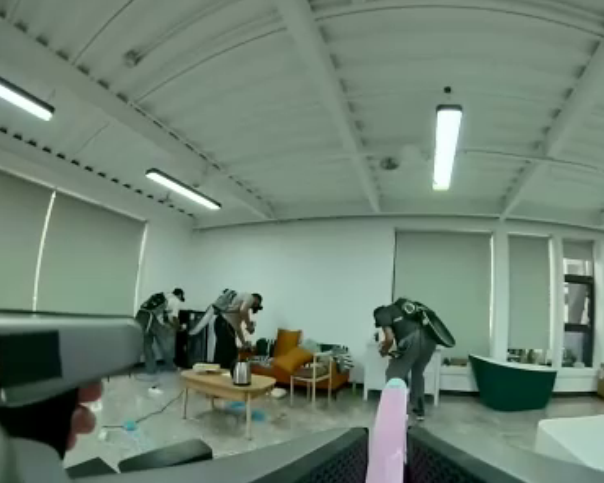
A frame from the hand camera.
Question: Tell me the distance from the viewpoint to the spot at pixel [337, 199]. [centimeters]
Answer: That's 396 centimeters.

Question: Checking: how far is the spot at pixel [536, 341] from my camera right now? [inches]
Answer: Somewhere near 90 inches.

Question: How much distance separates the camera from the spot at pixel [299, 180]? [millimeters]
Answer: About 3544 millimeters from the camera.

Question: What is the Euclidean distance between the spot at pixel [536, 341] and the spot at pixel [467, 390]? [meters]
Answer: Straight line: 1.35 meters.

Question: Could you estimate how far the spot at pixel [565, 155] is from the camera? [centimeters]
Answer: I'd estimate 162 centimeters.

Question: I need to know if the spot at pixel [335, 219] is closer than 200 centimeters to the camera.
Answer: Nope.

